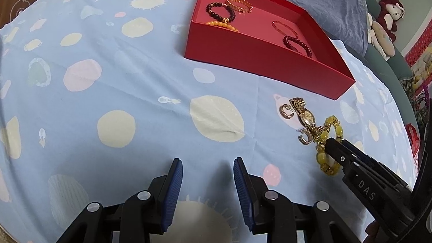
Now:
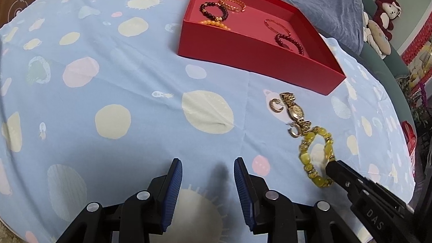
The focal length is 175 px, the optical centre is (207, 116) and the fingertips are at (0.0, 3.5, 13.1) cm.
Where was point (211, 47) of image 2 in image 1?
[219, 49]
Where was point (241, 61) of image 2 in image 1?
[250, 64]
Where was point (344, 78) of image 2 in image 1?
[353, 82]
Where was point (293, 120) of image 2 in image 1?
[304, 126]
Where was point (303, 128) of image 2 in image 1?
[316, 134]
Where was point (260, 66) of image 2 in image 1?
[269, 70]
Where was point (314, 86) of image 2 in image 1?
[323, 90]
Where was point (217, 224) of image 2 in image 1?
[226, 236]
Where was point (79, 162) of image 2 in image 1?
[80, 170]
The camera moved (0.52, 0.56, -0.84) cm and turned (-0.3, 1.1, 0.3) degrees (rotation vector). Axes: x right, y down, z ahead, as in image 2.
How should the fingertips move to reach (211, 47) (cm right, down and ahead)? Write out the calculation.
In image 1: (219, 49)
Lens distortion: small
Without the rotation = (219, 49) rotated by (0.3, -1.1, -0.3) degrees = (215, 48)
Disparity in x = 215 - 211 = 4 px, too small to triangulate
Depth by eye ≈ 18.3 cm
Right of the camera ≈ 0.5 cm
Down from the camera ≈ -7.6 cm
From the fingertips = (right, down, depth) - fingertips = (0.5, -7.6, 18.3) - (0.0, 3.5, 13.1) = (0.5, -11.1, 5.2) cm
Would the fingertips close on that exact spot? no
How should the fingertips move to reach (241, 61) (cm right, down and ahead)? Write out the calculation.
In image 1: (250, 64)
Lens distortion: small
Without the rotation = (250, 64) rotated by (0.3, -1.1, -0.3) degrees = (246, 63)
Disparity in x = 246 - 241 = 5 px, too small to triangulate
Depth by eye ≈ 19.9 cm
Right of the camera ≈ 4.1 cm
Down from the camera ≈ -6.5 cm
From the fingertips = (right, down, depth) - fingertips = (4.1, -6.5, 19.9) - (0.0, 3.5, 13.1) = (4.1, -10.0, 6.8) cm
Would the fingertips close on that exact spot? no
